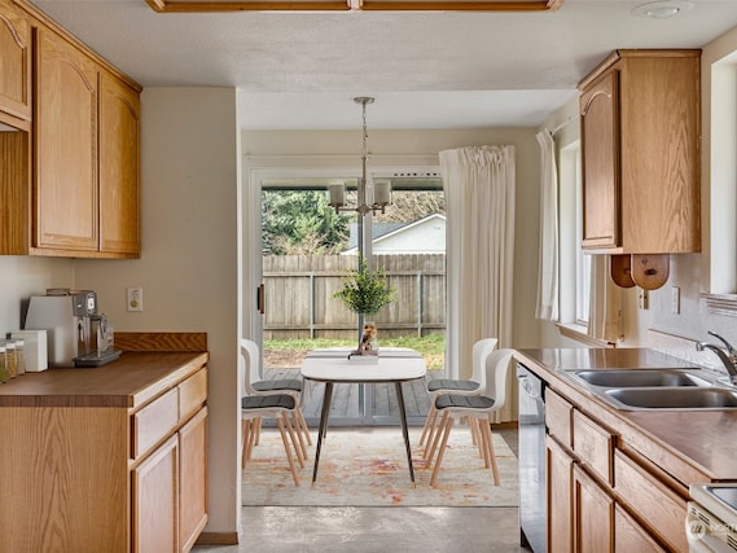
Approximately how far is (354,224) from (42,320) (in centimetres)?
321

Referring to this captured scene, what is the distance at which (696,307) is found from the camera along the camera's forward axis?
2820 millimetres

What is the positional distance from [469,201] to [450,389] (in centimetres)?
157

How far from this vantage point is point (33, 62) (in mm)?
2341

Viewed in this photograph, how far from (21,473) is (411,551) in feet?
5.88

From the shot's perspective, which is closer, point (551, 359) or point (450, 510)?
point (551, 359)

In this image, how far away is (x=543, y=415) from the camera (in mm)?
2850

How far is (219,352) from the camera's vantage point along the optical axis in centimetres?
332

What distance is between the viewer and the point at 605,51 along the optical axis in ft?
9.09

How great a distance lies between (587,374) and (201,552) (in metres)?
1.93

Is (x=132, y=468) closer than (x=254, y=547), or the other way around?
(x=132, y=468)

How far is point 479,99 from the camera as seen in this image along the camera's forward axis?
4.47 m

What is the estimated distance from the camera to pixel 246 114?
4.91 metres

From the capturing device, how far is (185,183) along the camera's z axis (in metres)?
3.32

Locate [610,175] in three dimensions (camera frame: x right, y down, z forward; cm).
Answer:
(101, -42, 288)

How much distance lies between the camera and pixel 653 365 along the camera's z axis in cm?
275

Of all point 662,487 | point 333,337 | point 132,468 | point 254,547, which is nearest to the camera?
point 662,487

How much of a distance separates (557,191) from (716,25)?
2432 mm

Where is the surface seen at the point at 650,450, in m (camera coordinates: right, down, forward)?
(0.71, 0.43, 1.73)

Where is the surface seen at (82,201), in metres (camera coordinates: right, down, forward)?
(-1.12, -0.29, 2.71)

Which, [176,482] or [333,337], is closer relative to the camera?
[176,482]

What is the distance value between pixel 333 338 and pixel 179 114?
9.01ft

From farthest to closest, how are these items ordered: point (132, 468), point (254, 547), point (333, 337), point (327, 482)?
point (333, 337) > point (327, 482) > point (254, 547) > point (132, 468)
